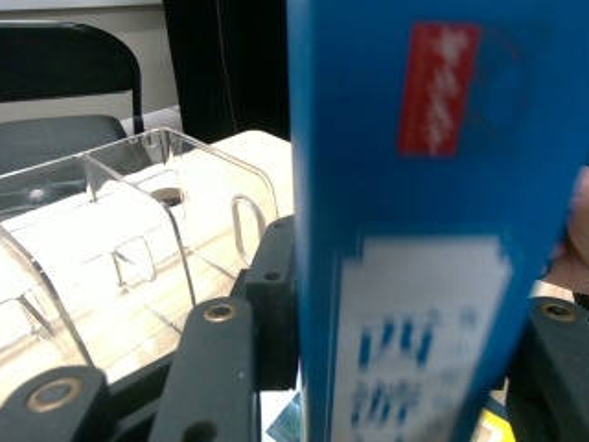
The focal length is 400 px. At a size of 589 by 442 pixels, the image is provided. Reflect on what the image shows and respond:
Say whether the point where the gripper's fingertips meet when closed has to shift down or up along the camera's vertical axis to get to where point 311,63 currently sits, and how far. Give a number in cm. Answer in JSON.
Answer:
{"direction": "up", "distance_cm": 2.4}

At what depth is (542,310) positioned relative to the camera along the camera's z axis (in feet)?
0.229

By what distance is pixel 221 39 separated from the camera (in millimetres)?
1501

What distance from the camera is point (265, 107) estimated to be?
5.295ft

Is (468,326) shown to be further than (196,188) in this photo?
No

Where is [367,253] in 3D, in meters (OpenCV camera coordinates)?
(0.010, 0.004, 0.054)

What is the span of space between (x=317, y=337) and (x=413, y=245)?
23 mm

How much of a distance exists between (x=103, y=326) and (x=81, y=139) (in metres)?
0.972

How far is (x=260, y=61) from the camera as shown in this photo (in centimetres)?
153.1

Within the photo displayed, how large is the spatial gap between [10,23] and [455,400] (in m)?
1.054

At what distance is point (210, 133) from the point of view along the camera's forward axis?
5.648 ft

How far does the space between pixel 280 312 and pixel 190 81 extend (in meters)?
1.640

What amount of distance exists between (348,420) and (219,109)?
170.5cm

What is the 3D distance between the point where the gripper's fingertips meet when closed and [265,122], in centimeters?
159.3

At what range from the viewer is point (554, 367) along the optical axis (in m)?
0.057

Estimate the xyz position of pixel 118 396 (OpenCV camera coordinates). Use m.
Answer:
(-0.028, 0.028, 0.065)

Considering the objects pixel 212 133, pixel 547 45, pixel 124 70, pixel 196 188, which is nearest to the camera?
pixel 547 45

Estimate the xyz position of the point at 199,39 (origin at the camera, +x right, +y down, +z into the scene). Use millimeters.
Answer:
(-344, -664, 1490)

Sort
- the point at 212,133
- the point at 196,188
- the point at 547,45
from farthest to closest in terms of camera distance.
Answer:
1. the point at 212,133
2. the point at 196,188
3. the point at 547,45

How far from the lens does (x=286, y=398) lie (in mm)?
288

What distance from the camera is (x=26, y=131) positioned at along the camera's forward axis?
1.170 meters

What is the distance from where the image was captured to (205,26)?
147.0 cm

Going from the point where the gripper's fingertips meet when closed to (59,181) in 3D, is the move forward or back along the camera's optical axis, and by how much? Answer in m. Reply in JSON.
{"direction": "forward", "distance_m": 0.230}

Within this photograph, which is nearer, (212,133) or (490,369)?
(490,369)

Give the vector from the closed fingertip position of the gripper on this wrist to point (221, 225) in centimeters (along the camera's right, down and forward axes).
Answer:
(-9.2, -0.3, 30.1)

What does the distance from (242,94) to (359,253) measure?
1704mm

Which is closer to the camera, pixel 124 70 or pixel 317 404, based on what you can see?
pixel 317 404
